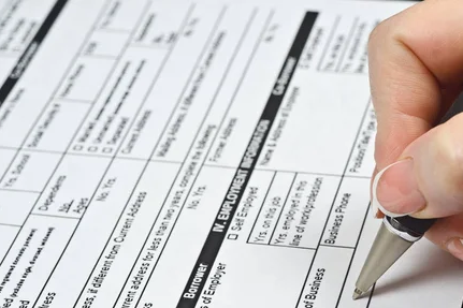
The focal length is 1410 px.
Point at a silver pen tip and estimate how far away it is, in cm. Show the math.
Position in the image: (380, 259)
Opposite edges: (353, 298), (396, 235)
Size in pixels = sqrt((396 - 353)^2 + (298 - 235)^2) = 76 px
Physical size: about 2.0 cm
Distance = focal length * physical size / size in pixels = 1410 * 2.0 / 76 = 37.1 cm
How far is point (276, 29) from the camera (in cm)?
46.4
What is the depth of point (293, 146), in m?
0.415
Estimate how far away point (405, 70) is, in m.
0.377
